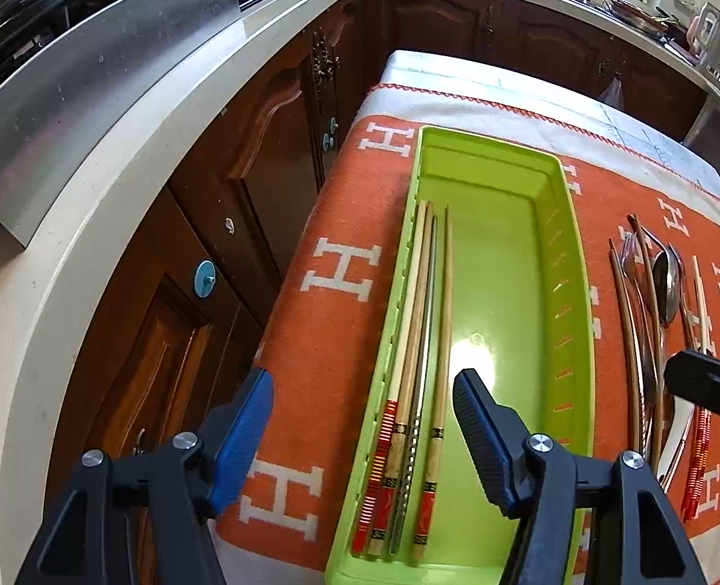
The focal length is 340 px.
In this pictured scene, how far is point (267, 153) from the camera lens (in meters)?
0.397

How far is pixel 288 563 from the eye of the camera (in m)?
0.140

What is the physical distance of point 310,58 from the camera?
438 mm

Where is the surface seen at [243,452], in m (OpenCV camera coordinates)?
(-0.033, 0.045, 0.084)

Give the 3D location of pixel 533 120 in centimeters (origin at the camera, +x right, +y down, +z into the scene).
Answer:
(20.5, -20.2, 32.4)

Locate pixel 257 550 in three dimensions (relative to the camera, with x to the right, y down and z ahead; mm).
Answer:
(-57, 144, 143)

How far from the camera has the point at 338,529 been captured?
11.7 centimetres

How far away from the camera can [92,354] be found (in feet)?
0.558

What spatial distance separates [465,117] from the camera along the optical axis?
1.042ft

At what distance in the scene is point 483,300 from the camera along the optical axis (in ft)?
0.708

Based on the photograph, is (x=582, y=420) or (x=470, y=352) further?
(x=470, y=352)

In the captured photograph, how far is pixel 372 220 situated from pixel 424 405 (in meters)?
0.137

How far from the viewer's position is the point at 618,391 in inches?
7.16

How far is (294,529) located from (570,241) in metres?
0.244

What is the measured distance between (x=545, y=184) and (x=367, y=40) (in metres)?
0.813

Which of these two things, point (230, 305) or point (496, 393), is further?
point (230, 305)

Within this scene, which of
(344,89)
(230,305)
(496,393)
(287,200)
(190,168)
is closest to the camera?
(496,393)

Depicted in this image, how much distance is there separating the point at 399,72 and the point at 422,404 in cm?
40.1

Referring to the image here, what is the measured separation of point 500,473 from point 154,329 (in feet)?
0.900

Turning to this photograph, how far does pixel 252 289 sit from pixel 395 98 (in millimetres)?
291

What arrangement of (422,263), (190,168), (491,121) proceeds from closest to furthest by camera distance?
(422,263), (190,168), (491,121)

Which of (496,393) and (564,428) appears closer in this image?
(564,428)

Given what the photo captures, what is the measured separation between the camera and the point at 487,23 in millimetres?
631
